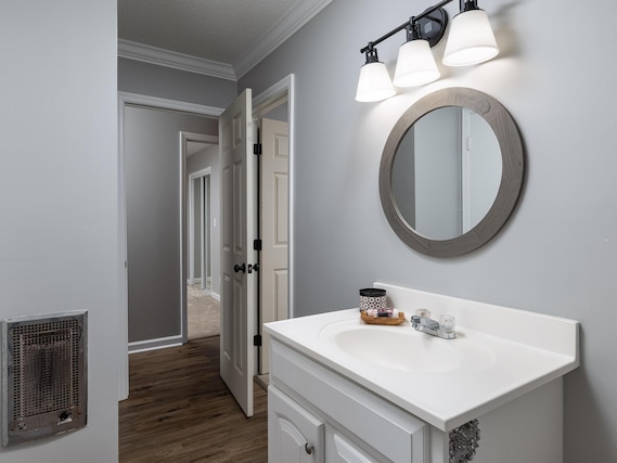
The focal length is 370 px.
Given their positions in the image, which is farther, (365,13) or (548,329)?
(365,13)

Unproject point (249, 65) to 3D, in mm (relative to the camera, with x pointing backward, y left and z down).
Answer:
(-2800, 441, -1251)

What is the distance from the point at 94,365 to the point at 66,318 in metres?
0.24

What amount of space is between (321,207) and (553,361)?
4.23ft

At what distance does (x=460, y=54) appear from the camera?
1.14 meters

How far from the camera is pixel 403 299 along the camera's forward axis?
1.46m

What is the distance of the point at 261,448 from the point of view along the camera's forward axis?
2.01 metres

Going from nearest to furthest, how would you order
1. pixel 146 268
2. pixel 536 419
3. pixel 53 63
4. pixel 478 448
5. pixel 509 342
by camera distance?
pixel 478 448 < pixel 536 419 < pixel 509 342 < pixel 53 63 < pixel 146 268

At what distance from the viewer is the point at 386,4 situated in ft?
5.08

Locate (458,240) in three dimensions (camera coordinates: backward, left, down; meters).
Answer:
(-1.26, -0.51, 0.03)

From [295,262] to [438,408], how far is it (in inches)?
62.9

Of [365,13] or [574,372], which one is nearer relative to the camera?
[574,372]

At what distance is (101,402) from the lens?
1588mm

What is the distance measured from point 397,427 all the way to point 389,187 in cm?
96

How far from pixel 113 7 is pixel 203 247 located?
5.40 metres

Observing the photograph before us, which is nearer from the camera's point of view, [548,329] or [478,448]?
[478,448]

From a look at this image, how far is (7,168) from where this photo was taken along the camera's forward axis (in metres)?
1.41

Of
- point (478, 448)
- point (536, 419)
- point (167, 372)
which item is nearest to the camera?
point (478, 448)

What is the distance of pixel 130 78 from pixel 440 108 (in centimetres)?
228

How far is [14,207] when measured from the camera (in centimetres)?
142

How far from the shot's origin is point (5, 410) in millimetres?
1409

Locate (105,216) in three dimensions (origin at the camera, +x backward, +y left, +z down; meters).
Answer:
(-1.59, 0.86, -0.06)

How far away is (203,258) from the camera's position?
667 cm
